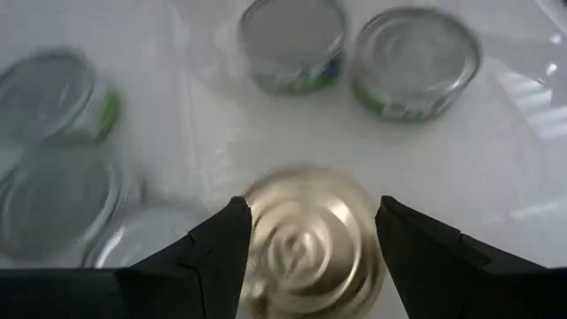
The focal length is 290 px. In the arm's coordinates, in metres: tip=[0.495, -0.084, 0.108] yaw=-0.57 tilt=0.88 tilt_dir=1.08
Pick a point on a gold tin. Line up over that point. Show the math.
Gold tin: pixel (310, 239)
Where the gripper would land: (314, 242)
Offset right in the image ≈ -0.001 m
Offset up in the image ≈ 0.002 m
Image right, in the arm's axes = (cos(yaw), sin(yaw)) = (cos(-0.57), sin(-0.57)) = (0.842, -0.540)
Image up, in the arm's axes = (-sin(yaw), cos(yaw)) = (0.540, 0.842)
Move = offset right × image right + offset up × image up = -0.001 × (0.842, -0.540) + 0.002 × (0.540, 0.842) = (0.000, 0.002) m
New position = tip + move = (0.495, -0.084) + (0.000, 0.002) = (0.495, -0.082) m
Distance to move = √(0.000² + 0.002²) = 0.002 m
Lined up already (within 0.02 m)? 0.002 < 0.02, so yes
